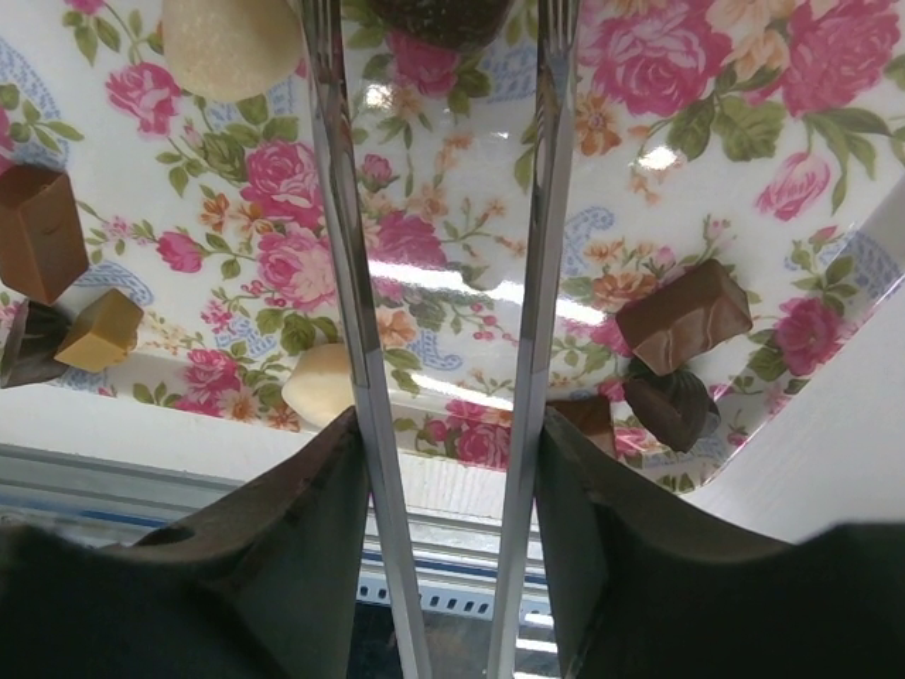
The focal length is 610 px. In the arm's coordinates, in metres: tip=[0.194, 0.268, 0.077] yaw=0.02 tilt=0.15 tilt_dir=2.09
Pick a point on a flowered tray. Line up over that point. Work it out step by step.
Flowered tray: at (796, 128)
Where the gripper would land: (467, 278)
Offset right in the image ~ 0.082 m
Offset up in the image ~ 0.051 m
Image right, in the arm's axes = (cos(yaw), sin(yaw)) = (cos(0.02), sin(0.02)) = (1.000, 0.020)
Image up, in the arm's axes = (-sin(yaw), cos(yaw)) = (-0.020, 1.000)
Move = offset right * image right + offset up * image up = 0.082 * (1.000, 0.020) + 0.051 * (-0.020, 1.000) = (0.081, 0.053) m
Target = tip + move = (0.194, 0.268) + (0.081, 0.053) = (0.275, 0.321) m
Distance to move = sqrt(0.081**2 + 0.053**2) = 0.097 m
Lined up before the move (within 0.02 m)? 0.097 >= 0.02, so no
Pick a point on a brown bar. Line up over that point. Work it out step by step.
Brown bar: at (693, 314)
Where the gripper would land: (467, 278)
Offset right in the image ~ 0.067 m
Offset up in the image ~ 0.000 m
Image right, in the arm's axes = (cos(yaw), sin(yaw)) = (cos(0.02), sin(0.02)) = (1.000, 0.020)
Image up, in the arm's axes = (-sin(yaw), cos(yaw)) = (-0.020, 1.000)
Move = offset right * image right + offset up * image up = 0.067 * (1.000, 0.020) + 0.000 * (-0.020, 1.000) = (0.067, 0.001) m
Target = tip + move = (0.194, 0.268) + (0.067, 0.001) = (0.261, 0.269) m
Distance to move = sqrt(0.067**2 + 0.001**2) = 0.067 m
Lined up before the move (within 0.02 m)? 0.067 >= 0.02, so no
